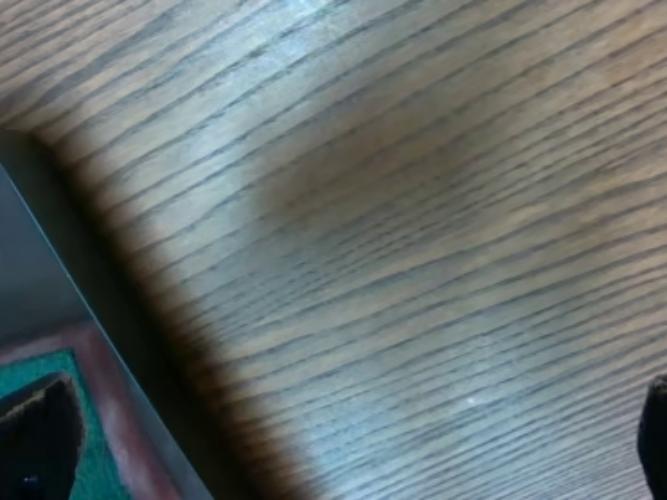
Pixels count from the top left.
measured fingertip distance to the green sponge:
6.8 inches.
